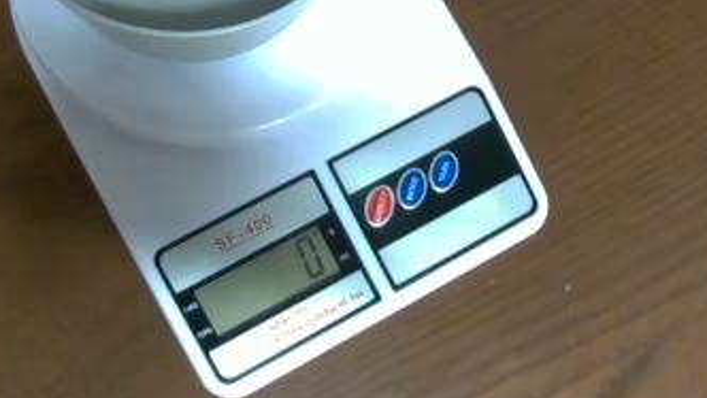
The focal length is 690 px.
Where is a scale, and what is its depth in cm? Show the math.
Location: (311, 171)
Endpoints: (99, 190), (443, 7)
Size in the image = √((443 - 99)² + (190 - 7)²) = 390 px
Physical size ≈ 15.0 cm
Distance = focal length × physical size / size in the image = 690 × 15.0 / 390 = 26.5 cm
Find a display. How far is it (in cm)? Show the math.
Location: (297, 267)
Endpoints: (205, 311), (329, 249)
Size in the image = √((329 - 205)² + (311 - 249)²) = 139 px
Physical size ≈ 5.1 cm
Distance = focal length × physical size / size in the image = 690 × 5.1 / 139 = 25.3 cm
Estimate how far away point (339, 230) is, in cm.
26.0
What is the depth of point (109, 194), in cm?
25.0
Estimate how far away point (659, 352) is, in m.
0.284
